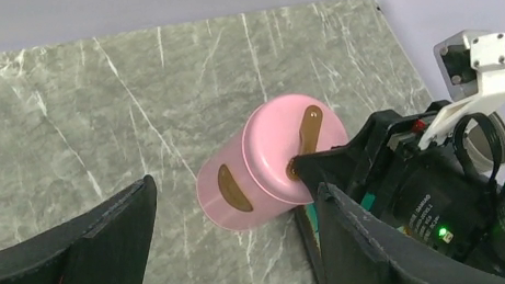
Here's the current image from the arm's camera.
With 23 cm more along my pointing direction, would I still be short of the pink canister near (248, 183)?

No

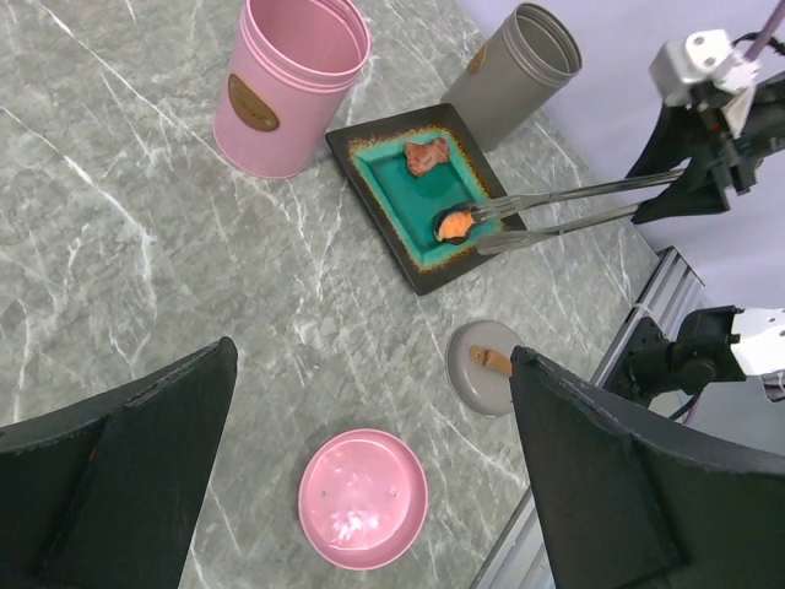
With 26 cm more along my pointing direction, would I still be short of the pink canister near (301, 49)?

Yes

